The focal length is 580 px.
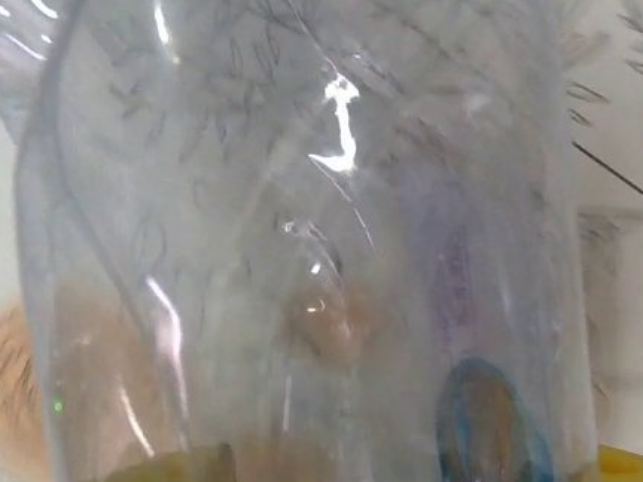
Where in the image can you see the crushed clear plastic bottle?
(316, 264)

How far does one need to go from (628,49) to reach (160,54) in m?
0.082

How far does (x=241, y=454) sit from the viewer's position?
113 mm

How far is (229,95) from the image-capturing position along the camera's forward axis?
0.341 ft

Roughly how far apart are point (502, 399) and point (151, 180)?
75mm

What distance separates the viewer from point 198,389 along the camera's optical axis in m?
0.112

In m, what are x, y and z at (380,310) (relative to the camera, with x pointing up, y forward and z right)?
(-0.013, 0.106, 0.011)

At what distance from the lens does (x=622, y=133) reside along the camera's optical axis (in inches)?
3.88

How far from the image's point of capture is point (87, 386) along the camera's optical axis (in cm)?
11.4

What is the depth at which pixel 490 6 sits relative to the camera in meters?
0.098

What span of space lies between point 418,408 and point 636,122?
2.56 inches

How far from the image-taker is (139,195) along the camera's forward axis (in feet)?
0.354

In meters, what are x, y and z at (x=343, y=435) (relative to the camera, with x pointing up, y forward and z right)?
(-0.037, 0.110, 0.004)

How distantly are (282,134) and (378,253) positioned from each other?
1.07 inches

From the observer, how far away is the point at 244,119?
10.4cm
